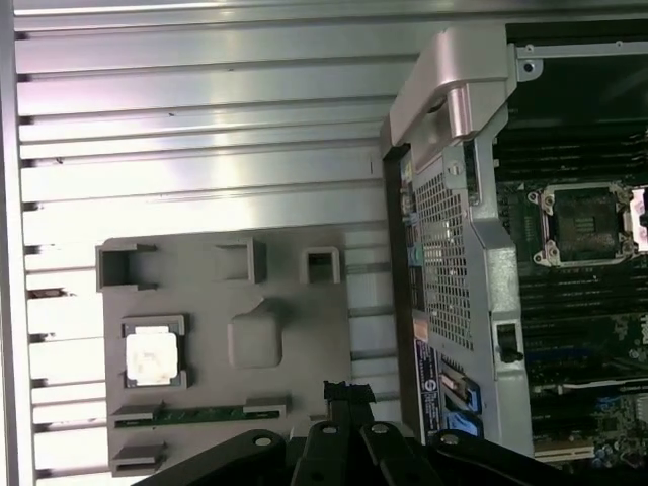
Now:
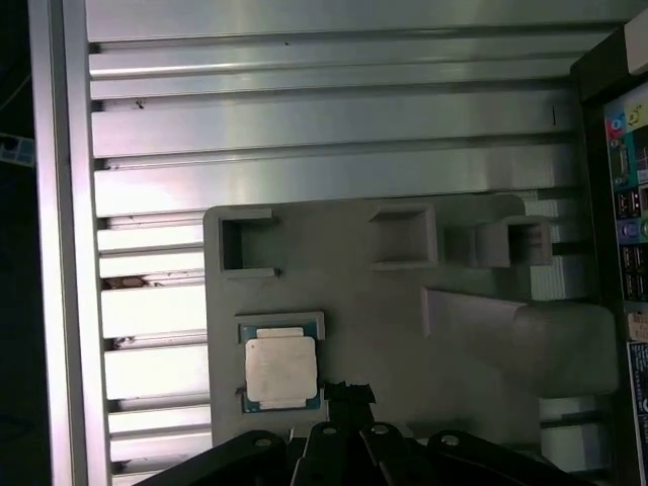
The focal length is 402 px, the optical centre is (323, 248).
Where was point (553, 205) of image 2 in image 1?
[368, 234]
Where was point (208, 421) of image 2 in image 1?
[104, 395]
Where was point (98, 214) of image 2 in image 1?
[26, 243]
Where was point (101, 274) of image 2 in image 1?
[28, 287]
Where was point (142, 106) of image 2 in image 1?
[61, 162]
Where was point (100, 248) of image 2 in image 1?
[27, 268]
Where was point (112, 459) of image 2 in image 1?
[35, 422]
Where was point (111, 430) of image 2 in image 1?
[34, 402]
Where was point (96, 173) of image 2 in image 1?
[25, 213]
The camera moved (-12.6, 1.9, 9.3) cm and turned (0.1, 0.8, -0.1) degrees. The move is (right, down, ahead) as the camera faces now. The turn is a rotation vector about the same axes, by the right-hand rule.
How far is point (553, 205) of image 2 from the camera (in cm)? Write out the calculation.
Match in image 1: (368, 234)
Lens distortion: small
Without the rotation = (368, 234) rotated by (-0.1, -0.8, 0.1) degrees = (362, 235)
Disparity in x = 362 - 553 = -191 px
Pixels from centre = 362 - 323 = 39 px
Depth = (focal length · move right - pixels from centre · move ahead) / disparity = (402 · (-12.6) - 39 · 9.3) / (-191) = (-5065.2 - 362.7) / (-191) = -5427.9 / (-191) = 28.4 cm
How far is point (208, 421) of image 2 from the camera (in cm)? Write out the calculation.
Match in image 1: (104, 395)
Lens distortion: small
Without the rotation = (104, 395) rotated by (-0.1, -0.8, 0.1) degrees = (96, 397)
Disparity in x = 96 - 208 = -112 px
Pixels from centre = 96 - 323 = -227 px
Depth = (focal length · move right - pixels from centre · move ahead) / disparity = (402 · (-12.6) - (-227) · 9.3) / (-112) = (-5065.2 - (-2111.1)) / (-112) = -2954.1 / (-112) = 26.4 cm
